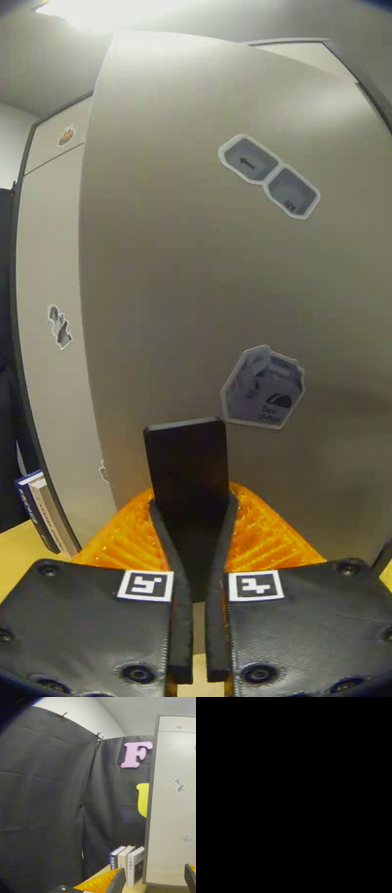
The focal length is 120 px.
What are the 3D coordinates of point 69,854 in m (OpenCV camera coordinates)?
(-0.310, 0.550, 0.940)

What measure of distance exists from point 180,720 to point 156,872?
0.839 meters

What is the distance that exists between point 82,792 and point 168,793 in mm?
858

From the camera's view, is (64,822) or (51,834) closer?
(51,834)

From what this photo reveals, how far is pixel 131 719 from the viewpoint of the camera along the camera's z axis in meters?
1.989

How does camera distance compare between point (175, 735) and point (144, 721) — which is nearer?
point (175, 735)

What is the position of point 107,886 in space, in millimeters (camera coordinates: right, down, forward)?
(-4, 101, 90)

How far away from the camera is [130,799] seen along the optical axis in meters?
0.978

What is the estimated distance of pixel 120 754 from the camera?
1.120 metres

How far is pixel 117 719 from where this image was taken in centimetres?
212.4

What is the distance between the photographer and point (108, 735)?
1966 mm

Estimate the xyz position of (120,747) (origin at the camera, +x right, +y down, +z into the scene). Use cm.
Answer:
(18.1, -55.0, 114.1)

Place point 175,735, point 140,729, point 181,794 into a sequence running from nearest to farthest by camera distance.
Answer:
point 181,794, point 175,735, point 140,729

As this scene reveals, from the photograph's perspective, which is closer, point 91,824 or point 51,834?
point 51,834

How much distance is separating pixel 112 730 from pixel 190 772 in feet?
7.070

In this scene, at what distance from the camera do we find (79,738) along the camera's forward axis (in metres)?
1.116

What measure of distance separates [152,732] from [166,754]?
2.406 m

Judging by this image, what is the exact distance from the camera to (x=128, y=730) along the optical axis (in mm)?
2422

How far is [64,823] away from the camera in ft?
3.198

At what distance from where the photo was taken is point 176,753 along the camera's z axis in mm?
389

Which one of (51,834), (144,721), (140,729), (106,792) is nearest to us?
(51,834)

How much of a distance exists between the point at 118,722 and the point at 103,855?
2.734 metres

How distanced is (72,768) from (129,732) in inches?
85.47
